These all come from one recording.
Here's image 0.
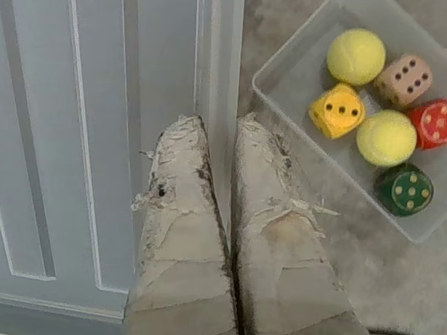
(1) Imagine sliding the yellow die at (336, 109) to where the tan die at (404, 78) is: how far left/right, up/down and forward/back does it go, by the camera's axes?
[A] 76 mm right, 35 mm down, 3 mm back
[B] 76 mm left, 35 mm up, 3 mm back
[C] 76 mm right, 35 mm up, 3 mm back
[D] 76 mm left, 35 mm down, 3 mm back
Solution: [C]
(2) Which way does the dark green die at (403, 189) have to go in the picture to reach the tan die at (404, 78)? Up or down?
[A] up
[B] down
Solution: [A]
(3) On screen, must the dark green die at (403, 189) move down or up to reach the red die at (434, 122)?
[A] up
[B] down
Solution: [A]
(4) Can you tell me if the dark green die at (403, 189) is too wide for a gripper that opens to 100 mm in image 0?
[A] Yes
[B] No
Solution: [B]
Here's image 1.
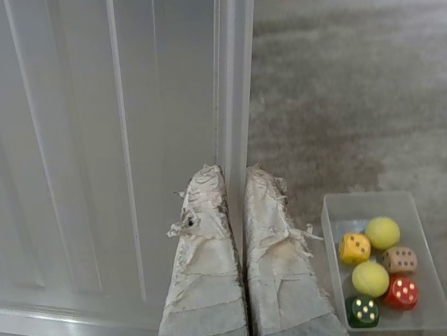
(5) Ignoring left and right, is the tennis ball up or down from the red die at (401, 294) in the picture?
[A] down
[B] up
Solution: [B]
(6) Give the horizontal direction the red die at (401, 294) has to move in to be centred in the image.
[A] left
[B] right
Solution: [A]
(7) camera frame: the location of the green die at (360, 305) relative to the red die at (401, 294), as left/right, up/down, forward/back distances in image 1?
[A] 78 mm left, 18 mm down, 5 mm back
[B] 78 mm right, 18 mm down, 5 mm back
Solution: [A]
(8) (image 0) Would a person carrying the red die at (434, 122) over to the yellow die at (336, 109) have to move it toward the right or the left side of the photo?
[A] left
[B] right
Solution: [A]
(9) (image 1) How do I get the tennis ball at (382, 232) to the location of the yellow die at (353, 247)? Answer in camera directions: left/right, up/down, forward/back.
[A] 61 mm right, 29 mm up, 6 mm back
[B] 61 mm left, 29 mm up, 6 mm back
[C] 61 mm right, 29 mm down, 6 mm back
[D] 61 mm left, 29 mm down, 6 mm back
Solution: [D]
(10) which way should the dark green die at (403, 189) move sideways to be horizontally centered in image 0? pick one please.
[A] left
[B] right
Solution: [A]
